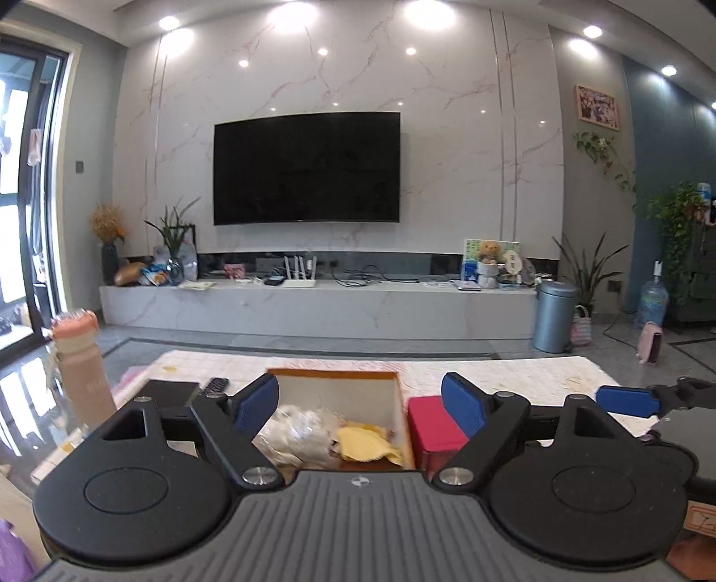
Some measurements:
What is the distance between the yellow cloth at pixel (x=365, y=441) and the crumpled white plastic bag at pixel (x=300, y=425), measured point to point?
That's roughly 81 millimetres.
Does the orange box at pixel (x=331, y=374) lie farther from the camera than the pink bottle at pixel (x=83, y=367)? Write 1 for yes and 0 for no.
1
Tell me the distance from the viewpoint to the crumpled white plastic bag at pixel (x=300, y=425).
It's 359 millimetres away.
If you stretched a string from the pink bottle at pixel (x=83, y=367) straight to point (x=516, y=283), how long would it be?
Estimated: 2097 millimetres.
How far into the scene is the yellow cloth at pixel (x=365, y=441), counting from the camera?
Close to 378 millimetres.
